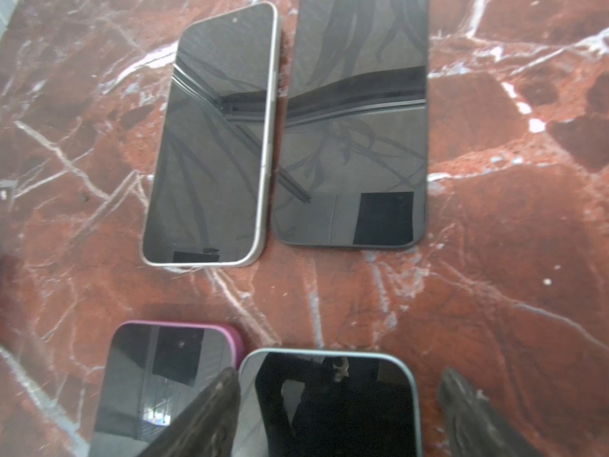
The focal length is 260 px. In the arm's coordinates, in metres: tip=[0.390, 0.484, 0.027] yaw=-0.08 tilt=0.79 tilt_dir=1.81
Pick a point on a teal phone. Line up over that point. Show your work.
Teal phone: at (327, 423)
Spot straight below the gripper: (337, 377)
Gap right in the image ~ -0.004 m
Gap up in the image ~ -0.015 m
Image right, in the arm's axes = (cos(yaw), sin(yaw)) = (cos(-0.08), sin(-0.08)) = (0.997, -0.080)
Image up, in the arm's axes = (-sin(yaw), cos(yaw)) = (0.080, 0.997)
Move = gap right * image right + gap up * image up = -0.004 * (0.997, -0.080) + (-0.015) * (0.080, 0.997) = (-0.005, -0.015) m
Target = tip + move = (0.390, 0.484) + (-0.005, -0.015) = (0.385, 0.469) m
Distance to move = sqrt((-0.005)**2 + (-0.015)**2) = 0.016 m
Lined up already (within 0.02 m)? 0.016 < 0.02, so yes
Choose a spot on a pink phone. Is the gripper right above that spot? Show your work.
Pink phone: at (168, 359)
Spot straight below the gripper: (337, 377)
Gap right in the image ~ -0.079 m
Gap up in the image ~ 0.004 m
Image right, in the arm's axes = (cos(yaw), sin(yaw)) = (cos(-0.08), sin(-0.08)) = (0.997, -0.080)
Image up, in the arm's axes = (-sin(yaw), cos(yaw)) = (0.080, 0.997)
Move = gap right * image right + gap up * image up = -0.079 * (0.997, -0.080) + 0.004 * (0.080, 0.997) = (-0.078, 0.010) m
Target = tip + move = (0.390, 0.484) + (-0.078, 0.010) = (0.312, 0.494) m
Distance to move = sqrt((-0.078)**2 + 0.010**2) = 0.079 m
Lined up (within 0.02 m)? 0.079 >= 0.02, so no
